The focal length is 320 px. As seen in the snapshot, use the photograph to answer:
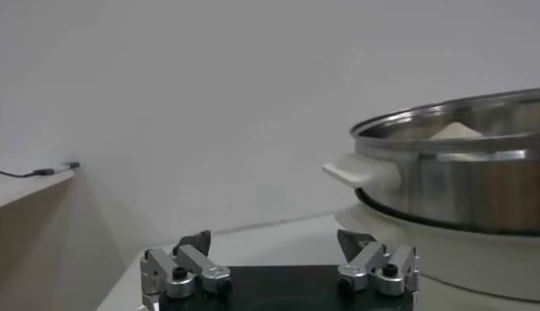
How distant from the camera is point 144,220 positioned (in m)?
0.692

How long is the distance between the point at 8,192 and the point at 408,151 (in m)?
0.607

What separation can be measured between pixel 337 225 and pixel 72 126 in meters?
0.582

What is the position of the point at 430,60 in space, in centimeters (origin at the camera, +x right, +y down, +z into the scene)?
(33.0, -19.5, 66.3)

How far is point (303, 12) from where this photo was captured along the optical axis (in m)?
0.630

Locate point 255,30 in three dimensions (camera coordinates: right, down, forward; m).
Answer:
(-0.030, -0.247, 0.632)

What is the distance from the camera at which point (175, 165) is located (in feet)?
2.210

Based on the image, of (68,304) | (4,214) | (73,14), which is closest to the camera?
(73,14)

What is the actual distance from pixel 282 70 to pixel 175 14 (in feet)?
0.777

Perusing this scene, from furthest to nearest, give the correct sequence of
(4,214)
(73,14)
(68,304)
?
(68,304) > (4,214) > (73,14)

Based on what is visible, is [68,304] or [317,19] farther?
[68,304]

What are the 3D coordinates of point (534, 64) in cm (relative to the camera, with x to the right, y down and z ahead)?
(55.1, -18.9, 67.8)

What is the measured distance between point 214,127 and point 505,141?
52.8 centimetres

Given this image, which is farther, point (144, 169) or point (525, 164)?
point (144, 169)

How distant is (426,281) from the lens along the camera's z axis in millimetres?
280

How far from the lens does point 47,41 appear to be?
1.999 feet

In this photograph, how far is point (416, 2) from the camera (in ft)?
2.094

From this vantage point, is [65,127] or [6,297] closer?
[65,127]

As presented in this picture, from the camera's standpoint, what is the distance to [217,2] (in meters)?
0.617

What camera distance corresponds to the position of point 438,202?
25.2cm

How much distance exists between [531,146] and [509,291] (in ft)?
0.362

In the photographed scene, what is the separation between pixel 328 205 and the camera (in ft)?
2.332

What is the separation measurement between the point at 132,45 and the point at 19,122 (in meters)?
0.288
